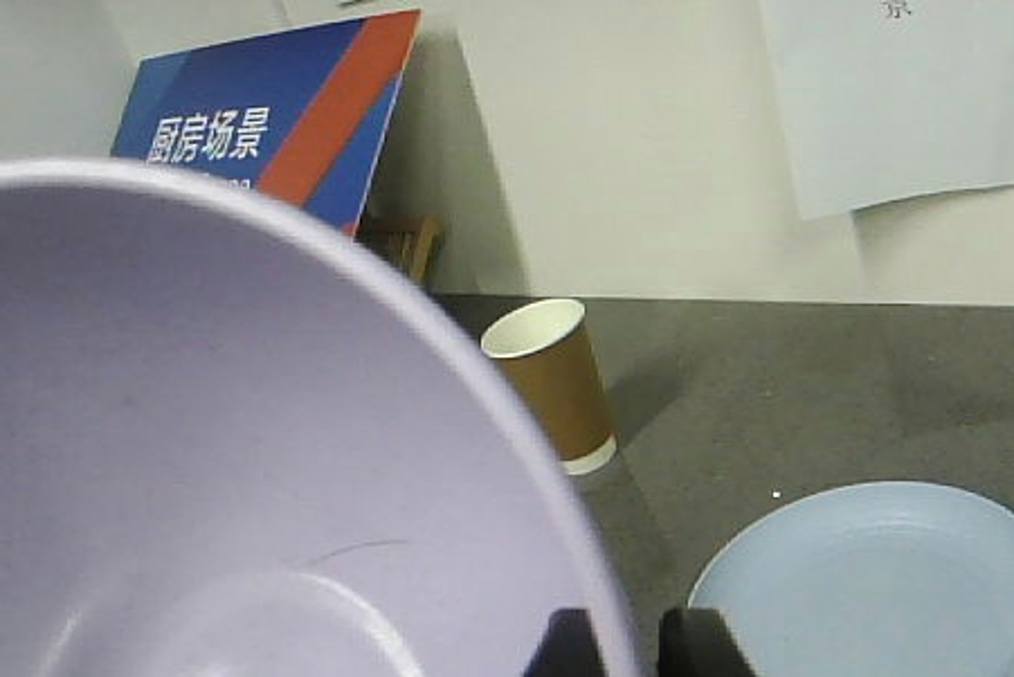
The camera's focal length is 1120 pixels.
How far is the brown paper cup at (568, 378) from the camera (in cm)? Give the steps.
Actual size ≈ 14.2 cm
Edge pixels: (519, 308), (615, 446)
Apparent size = √((615 − 519)² + (446 − 308)²) = 168 px
Depth = focal length × actual size / apparent size = 1120 × 14.2 / 168 = 94.7 cm
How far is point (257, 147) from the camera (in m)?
1.213
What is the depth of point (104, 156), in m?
1.455
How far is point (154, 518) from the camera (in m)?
0.170
